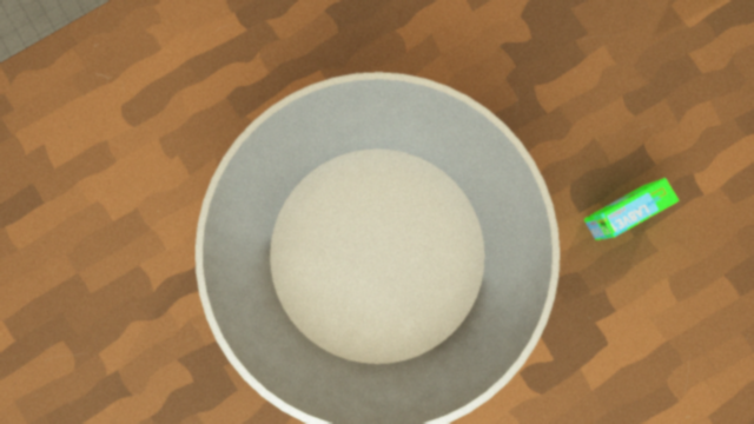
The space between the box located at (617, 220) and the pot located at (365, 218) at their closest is 0.054 meters.
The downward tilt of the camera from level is 84°.
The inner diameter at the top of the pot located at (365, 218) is 0.211 meters.
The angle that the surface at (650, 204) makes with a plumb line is 90°.
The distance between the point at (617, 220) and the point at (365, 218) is 0.176 meters.
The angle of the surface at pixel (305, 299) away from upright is 90°.
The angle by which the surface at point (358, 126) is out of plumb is 23°.
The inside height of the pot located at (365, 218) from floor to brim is 0.085 meters.
